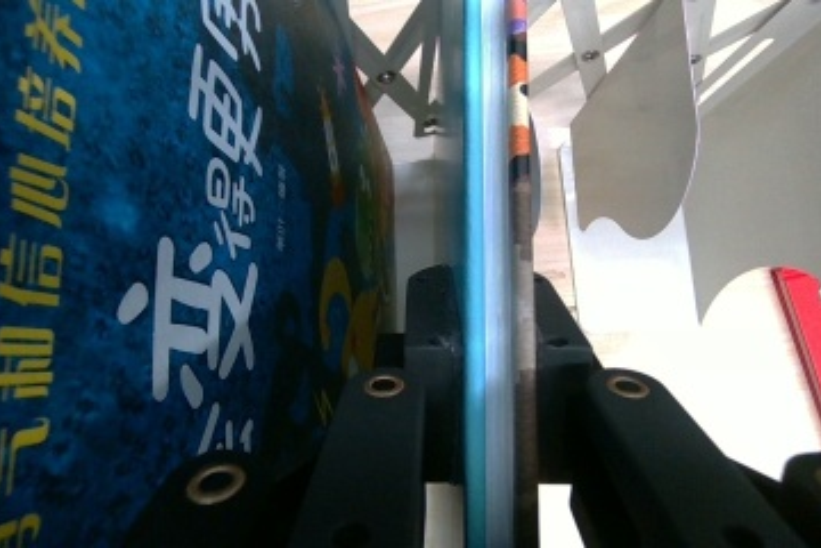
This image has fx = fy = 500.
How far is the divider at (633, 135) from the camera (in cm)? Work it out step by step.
Physical size ≈ 9.9 cm
Edges: (626, 50), (643, 239)
Size in pixels = sqrt((643 - 626)^2 + (239 - 50)^2) = 190 px
Distance from the camera = focal length * physical size / size in pixels = 500 * 9.9 / 190 = 26.1 cm
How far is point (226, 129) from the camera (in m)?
0.099
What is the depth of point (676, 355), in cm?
33.2
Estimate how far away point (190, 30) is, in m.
0.087
